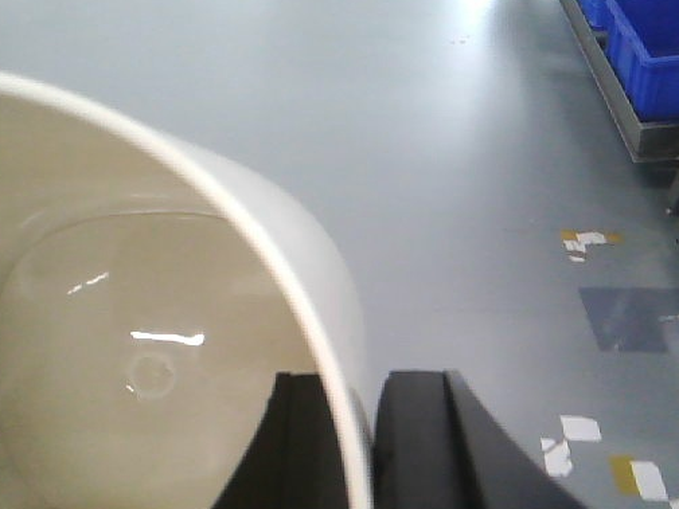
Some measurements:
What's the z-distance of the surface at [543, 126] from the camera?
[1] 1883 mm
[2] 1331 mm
1
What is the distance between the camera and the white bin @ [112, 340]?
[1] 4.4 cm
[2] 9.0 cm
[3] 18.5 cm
3
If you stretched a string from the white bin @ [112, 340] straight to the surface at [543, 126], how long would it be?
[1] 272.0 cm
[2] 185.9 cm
2
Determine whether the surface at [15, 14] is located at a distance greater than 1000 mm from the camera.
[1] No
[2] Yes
2
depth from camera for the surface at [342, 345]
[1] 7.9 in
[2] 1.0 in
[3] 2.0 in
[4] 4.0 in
4
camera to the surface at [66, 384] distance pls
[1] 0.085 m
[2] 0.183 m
2
